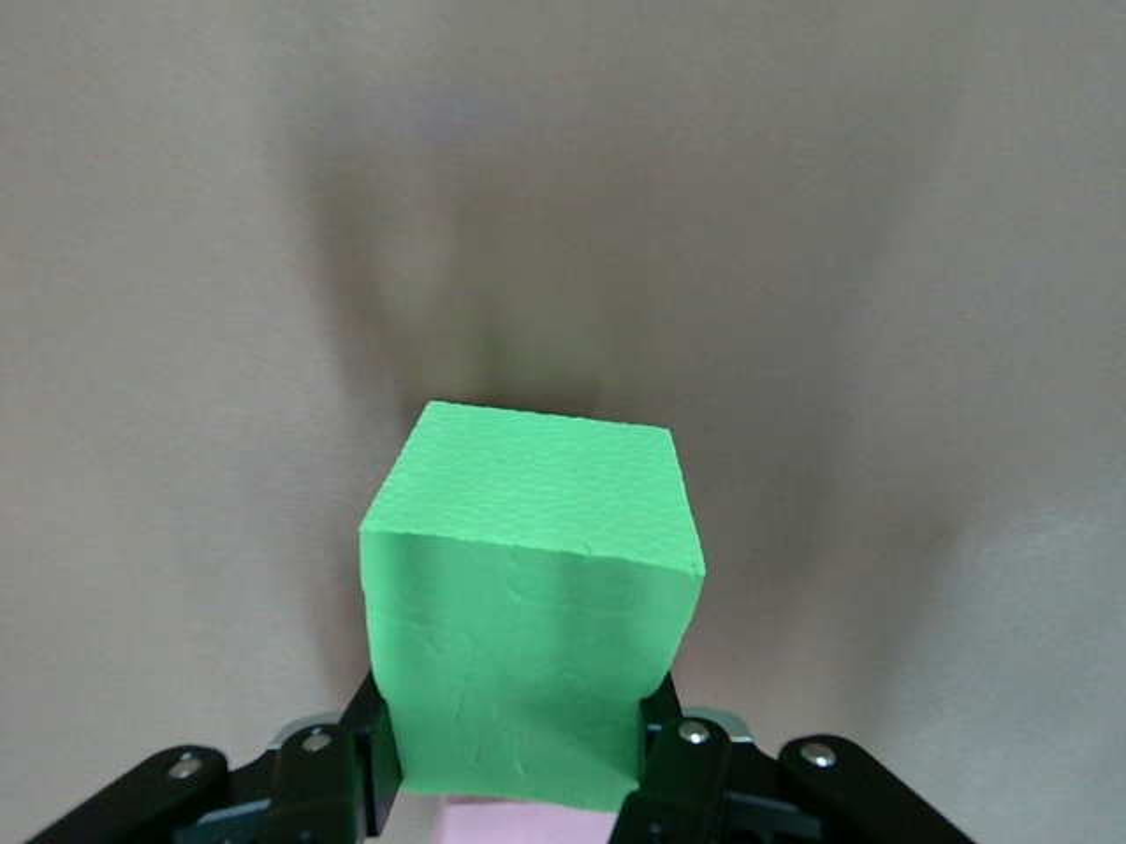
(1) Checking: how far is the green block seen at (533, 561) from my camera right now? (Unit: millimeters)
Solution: ~111 millimeters
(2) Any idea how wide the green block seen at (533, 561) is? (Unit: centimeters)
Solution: ~5.5 centimeters
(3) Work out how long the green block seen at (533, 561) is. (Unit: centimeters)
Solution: ~7.9 centimeters
